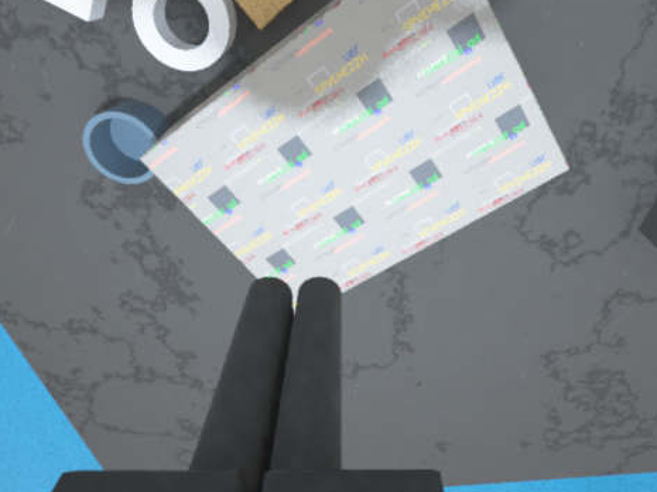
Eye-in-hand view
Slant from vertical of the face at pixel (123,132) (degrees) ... 90 degrees
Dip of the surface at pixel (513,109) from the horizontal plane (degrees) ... 0 degrees
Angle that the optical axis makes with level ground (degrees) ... 57 degrees
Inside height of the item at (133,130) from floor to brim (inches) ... 1.0 inches
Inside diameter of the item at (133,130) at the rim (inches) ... 1.6 inches
